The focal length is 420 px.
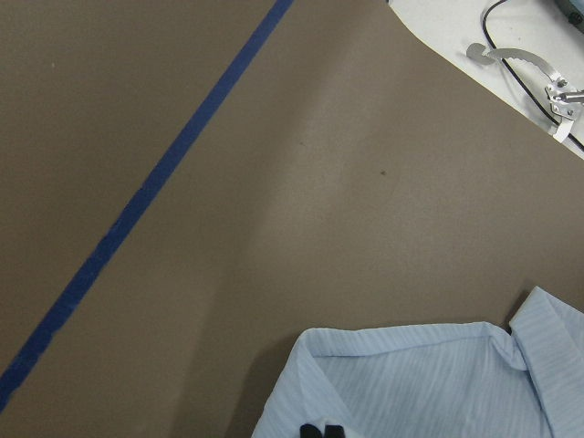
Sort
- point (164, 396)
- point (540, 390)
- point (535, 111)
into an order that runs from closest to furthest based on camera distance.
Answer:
point (164, 396), point (540, 390), point (535, 111)

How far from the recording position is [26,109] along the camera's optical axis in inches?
9.13

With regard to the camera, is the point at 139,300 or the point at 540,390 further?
the point at 540,390

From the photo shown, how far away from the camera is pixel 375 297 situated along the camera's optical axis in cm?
26.8

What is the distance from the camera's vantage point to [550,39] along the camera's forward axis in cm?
52.7

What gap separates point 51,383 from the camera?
0.677ft

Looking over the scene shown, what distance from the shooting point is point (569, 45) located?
53.5 centimetres

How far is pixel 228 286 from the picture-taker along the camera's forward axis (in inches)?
9.54

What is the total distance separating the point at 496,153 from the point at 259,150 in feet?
0.612

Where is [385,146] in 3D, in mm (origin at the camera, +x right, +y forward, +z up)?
(65, 296, 52)

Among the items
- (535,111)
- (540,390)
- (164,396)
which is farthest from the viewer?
(535,111)

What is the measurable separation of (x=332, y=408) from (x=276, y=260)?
87 mm

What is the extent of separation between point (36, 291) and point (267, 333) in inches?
4.79

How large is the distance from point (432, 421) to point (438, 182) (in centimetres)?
15.8

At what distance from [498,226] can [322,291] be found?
5.78 inches

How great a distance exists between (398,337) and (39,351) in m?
0.199

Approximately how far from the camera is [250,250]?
25.1cm

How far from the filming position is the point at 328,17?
0.306 m

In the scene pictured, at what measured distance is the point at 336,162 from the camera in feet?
0.925

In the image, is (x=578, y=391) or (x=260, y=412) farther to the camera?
(x=578, y=391)

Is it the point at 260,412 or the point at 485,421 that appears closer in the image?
the point at 260,412

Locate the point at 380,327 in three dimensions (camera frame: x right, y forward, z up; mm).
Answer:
(55, 265, -66)

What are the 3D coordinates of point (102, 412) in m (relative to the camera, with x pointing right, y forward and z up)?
(-0.094, 0.210, -0.095)
